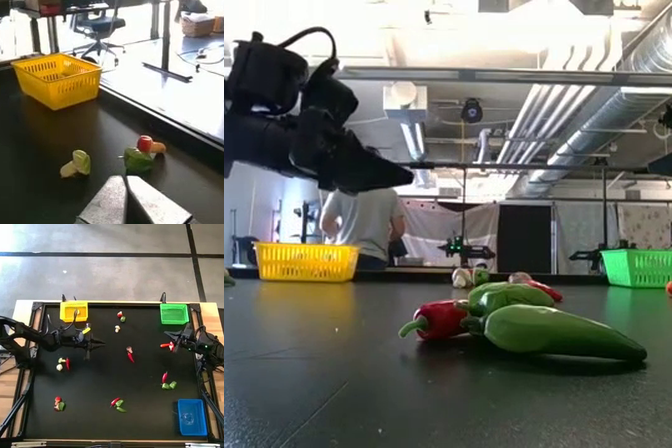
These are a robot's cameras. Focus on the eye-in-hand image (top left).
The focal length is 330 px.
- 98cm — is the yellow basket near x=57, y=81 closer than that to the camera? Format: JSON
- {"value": true}
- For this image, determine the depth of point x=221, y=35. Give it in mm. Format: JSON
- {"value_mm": 4953}
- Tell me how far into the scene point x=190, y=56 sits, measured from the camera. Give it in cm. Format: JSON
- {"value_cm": 414.7}
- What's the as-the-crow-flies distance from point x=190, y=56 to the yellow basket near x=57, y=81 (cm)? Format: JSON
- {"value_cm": 381.2}
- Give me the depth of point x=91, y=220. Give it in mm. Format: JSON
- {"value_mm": 71}
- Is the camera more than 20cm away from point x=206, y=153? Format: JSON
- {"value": true}
